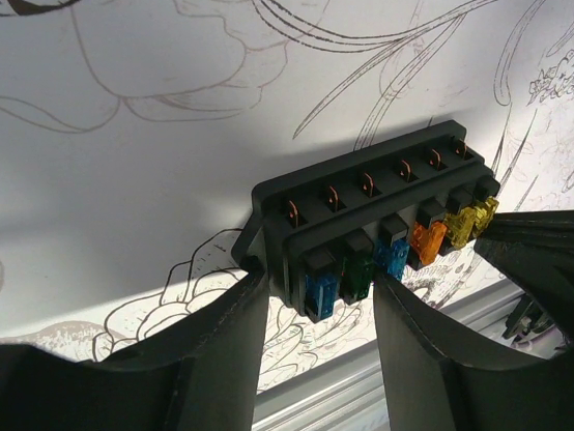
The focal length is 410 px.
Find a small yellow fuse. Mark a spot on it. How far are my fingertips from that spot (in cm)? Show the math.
Where the fingertips would meet: pixel (306, 279), depth ≈ 15.0 cm
Small yellow fuse: pixel (485, 208), depth ≈ 15.9 cm
Forward = object depth - fingertip depth = 15.9 - 15.0 = 0.9 cm
Right of the fingertips ≈ 7.0 cm
Down from the fingertips ≈ -2.7 cm
Total distance = sqrt(forward^2 + right^2 + down^2) = sqrt(0.9^2 + 7.0^2 + (-2.7)^2) = 7.6 cm
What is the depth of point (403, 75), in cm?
14.0
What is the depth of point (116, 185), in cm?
10.7
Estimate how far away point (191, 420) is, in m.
0.067
